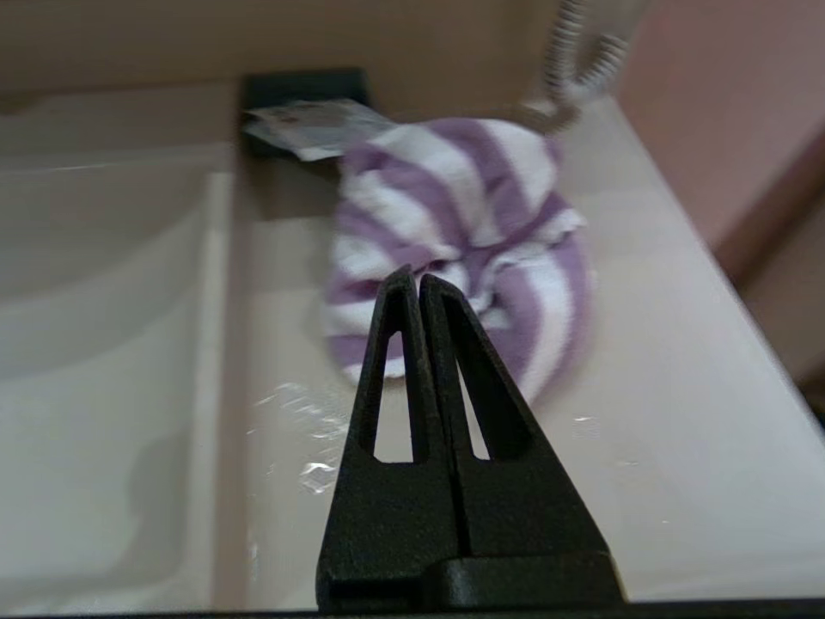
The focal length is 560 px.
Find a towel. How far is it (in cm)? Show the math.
Position in the image: (454, 209)
Opposite edges: (334, 241), (587, 268)
Span in the image = sqrt((587 - 334)^2 + (268 - 241)^2) = 254 px
Real span ≈ 16.5 cm
Depth = focal length * real span / span in the image = 560 * 16.5 / 254 = 36.4 cm
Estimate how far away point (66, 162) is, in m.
0.411
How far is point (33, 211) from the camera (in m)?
0.427
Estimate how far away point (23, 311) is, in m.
0.459
